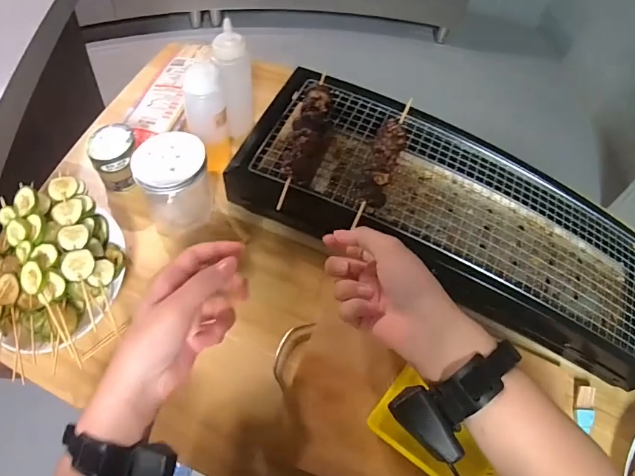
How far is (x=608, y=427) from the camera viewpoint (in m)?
0.482

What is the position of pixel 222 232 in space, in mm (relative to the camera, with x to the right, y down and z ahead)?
(-116, -8, 555)

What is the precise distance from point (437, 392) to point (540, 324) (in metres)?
0.276

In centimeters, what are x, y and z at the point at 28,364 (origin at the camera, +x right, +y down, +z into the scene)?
(-31.0, 12.5, 40.4)

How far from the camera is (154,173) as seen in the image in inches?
18.69

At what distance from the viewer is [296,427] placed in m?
0.433

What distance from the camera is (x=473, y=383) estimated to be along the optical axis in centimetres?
32.0

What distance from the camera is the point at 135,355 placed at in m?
0.334

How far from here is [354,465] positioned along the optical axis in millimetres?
413

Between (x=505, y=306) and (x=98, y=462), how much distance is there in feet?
1.578

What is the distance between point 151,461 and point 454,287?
380 millimetres

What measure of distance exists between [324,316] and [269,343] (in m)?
0.067

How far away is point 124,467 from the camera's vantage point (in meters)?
0.311

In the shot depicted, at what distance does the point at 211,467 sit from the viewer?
0.411 m

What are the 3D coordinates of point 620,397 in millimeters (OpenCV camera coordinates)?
(434, 191, 505)

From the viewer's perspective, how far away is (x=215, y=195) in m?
0.576
